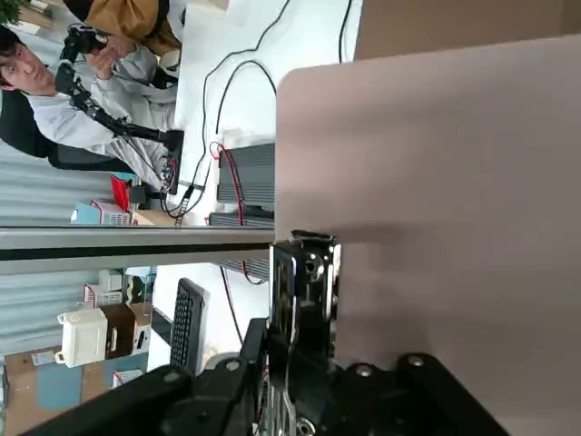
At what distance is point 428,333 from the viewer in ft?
0.373

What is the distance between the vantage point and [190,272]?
3.332ft

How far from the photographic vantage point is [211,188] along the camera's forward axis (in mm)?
923

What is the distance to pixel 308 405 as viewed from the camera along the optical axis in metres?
0.082

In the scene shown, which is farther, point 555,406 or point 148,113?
point 148,113

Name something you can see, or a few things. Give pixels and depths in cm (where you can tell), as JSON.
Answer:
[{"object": "person", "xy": [85, 81]}, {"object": "paper", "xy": [436, 181], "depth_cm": 10.7}]

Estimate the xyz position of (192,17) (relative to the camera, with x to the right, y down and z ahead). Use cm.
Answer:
(-29.5, -60.5, 102.9)

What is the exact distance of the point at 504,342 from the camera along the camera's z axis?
0.349 ft

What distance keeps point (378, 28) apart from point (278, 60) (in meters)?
0.254

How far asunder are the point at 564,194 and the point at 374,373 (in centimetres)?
7.5

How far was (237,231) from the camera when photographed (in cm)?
46.4

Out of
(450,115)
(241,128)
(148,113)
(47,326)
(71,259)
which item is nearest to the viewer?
(450,115)

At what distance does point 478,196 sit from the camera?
0.104 m

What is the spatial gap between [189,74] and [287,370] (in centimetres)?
108.7

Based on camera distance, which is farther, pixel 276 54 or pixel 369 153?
pixel 276 54

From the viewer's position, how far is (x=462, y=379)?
0.367 feet

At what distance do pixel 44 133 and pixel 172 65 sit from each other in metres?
0.666

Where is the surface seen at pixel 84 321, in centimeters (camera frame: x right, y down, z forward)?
(-154.2, 73.0, 259.9)
